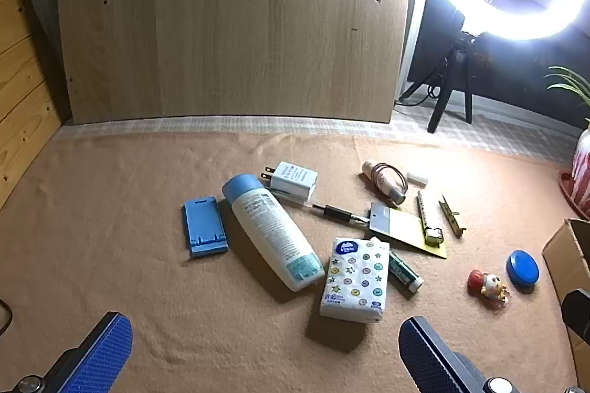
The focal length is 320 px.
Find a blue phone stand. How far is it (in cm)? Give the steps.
Location: (204, 226)
Edge pixels: (184, 231), (222, 223)
Size in pixels = sqrt((222 - 184)^2 + (231 - 223)^2) = 39 px
Real size ≈ 4.4 cm
Depth = focal length * real size / size in pixels = 320 * 4.4 / 39 = 36.1 cm
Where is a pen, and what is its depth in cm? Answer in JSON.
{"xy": [333, 212], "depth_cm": 36.8}
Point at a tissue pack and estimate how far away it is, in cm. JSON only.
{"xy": [355, 280], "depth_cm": 28.0}
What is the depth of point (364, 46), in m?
0.445
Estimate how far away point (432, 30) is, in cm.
47.7
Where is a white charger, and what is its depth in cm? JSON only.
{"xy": [292, 179], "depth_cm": 37.6}
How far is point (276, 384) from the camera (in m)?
0.244
